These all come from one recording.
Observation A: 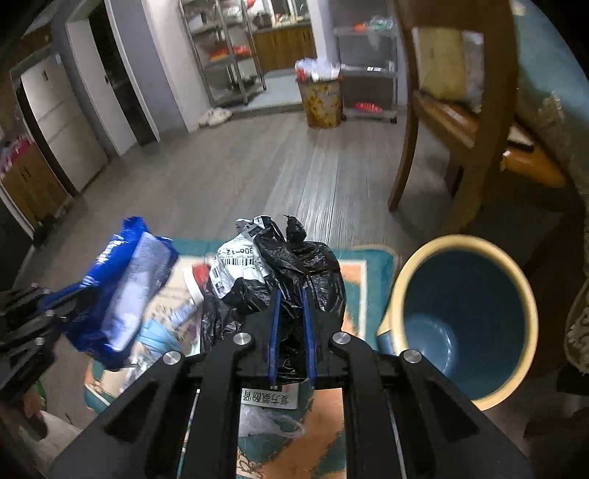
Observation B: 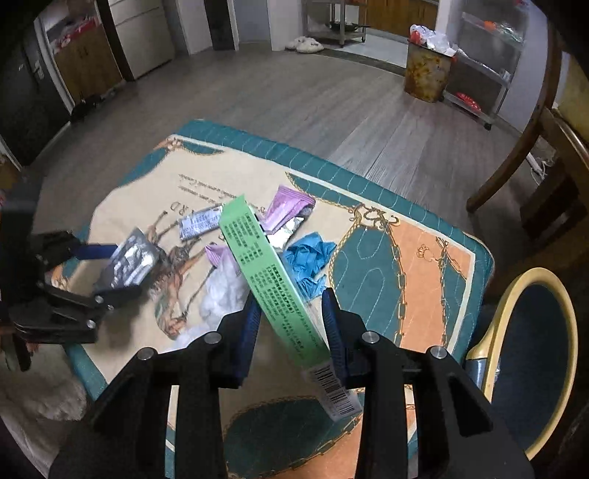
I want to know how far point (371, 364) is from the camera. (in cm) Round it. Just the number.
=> 6
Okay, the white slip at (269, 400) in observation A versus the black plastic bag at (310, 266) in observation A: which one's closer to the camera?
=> black plastic bag
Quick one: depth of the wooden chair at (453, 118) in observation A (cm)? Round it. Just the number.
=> 26
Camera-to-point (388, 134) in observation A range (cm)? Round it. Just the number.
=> 102
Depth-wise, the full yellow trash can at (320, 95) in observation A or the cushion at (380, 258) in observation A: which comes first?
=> cushion
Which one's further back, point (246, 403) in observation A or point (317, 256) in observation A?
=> point (246, 403) in observation A
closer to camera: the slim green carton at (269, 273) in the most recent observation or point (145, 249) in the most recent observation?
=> slim green carton at (269, 273) in the most recent observation
